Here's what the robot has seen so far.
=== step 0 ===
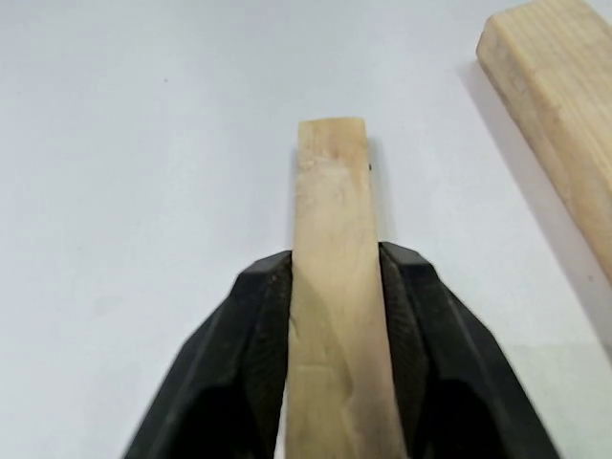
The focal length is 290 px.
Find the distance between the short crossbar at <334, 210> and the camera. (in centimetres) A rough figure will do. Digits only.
10
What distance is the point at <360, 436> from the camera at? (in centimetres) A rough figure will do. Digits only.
7
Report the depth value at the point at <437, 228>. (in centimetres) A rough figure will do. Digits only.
11
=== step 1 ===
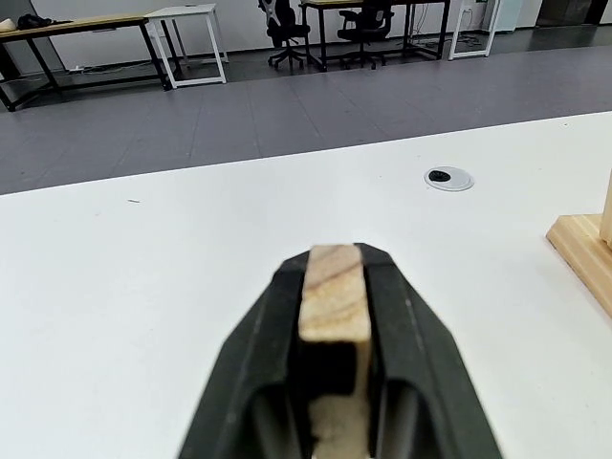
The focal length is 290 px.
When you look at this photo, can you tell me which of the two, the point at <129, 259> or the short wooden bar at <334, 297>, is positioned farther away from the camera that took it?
point at <129, 259>
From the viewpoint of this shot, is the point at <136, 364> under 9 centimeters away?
no
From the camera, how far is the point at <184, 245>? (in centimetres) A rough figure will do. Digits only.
29
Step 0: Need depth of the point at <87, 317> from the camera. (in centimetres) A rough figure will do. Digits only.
11
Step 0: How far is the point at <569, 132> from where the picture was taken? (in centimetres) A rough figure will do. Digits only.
10
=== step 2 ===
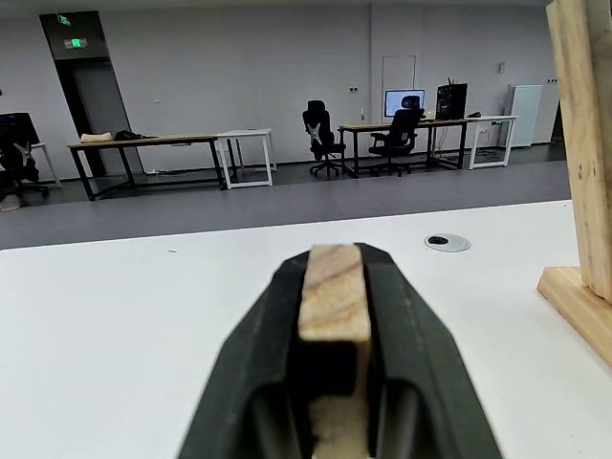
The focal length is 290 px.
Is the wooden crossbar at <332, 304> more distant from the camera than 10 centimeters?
no
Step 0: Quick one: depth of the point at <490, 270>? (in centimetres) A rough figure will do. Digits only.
10
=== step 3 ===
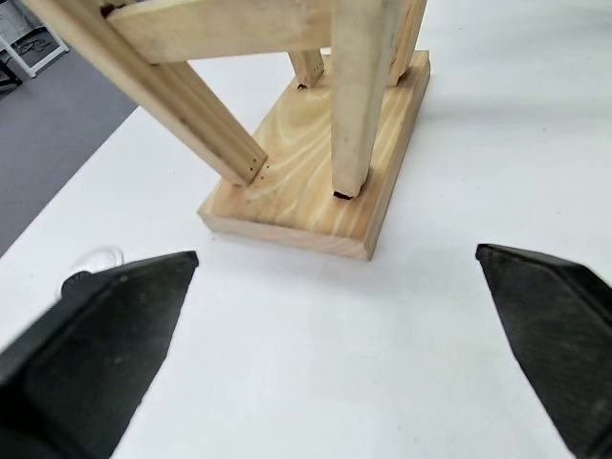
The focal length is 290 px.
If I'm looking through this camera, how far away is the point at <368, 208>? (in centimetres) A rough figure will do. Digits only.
18
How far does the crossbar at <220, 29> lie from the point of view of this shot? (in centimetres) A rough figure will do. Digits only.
12
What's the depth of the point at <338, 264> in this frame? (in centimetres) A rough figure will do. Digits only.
20
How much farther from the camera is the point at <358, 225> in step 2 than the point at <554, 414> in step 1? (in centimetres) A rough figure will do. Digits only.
27
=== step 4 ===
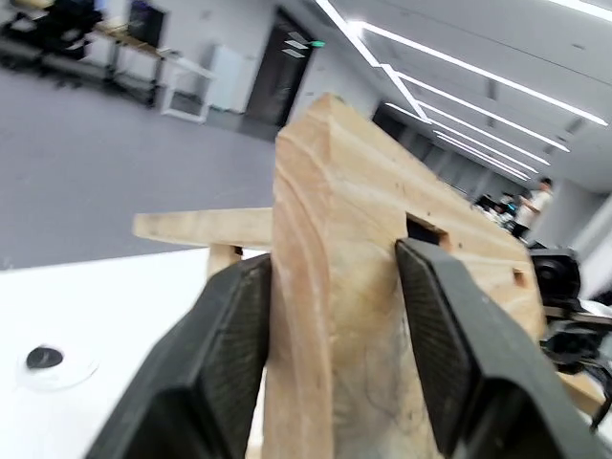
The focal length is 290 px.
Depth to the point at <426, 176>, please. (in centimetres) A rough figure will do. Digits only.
13
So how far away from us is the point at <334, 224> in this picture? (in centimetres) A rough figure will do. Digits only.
8
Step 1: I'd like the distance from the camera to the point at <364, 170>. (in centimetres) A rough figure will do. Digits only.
38
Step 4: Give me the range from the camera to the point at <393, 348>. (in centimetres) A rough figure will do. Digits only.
9
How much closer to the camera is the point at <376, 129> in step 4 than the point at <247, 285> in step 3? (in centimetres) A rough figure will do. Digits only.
10
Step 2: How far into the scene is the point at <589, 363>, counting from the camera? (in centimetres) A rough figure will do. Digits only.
18
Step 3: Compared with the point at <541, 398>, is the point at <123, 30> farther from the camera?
yes
